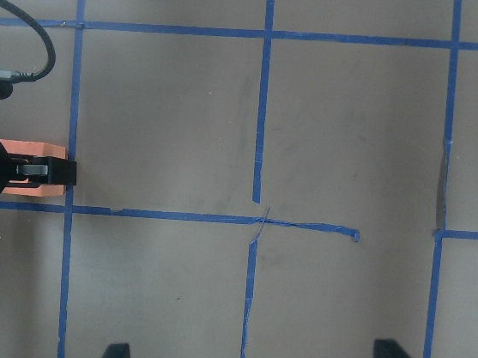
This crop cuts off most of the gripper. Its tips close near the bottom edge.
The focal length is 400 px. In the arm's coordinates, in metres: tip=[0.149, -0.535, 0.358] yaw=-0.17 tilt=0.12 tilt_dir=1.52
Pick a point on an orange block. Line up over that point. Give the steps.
Orange block: pixel (15, 146)
Spot straight below the gripper: (236, 256)
Gap right in the picture ~ -0.252 m
Gap up in the picture ~ 0.139 m
Picture right, in the arm's axes = (cos(yaw), sin(yaw)) = (cos(-0.17), sin(-0.17)) = (0.986, -0.169)
Picture up, in the arm's axes = (-sin(yaw), cos(yaw)) = (0.169, 0.986)
Move = gap right * picture right + gap up * picture up = -0.252 * (0.986, -0.169) + 0.139 * (0.169, 0.986) = (-0.225, 0.180) m
Target = tip + move = (0.149, -0.535) + (-0.225, 0.180) = (-0.076, -0.355) m
Length of the move = sqrt((-0.225)**2 + 0.180**2) = 0.288 m
Lined up to begin with (within 0.02 m)? 0.288 >= 0.02, so no
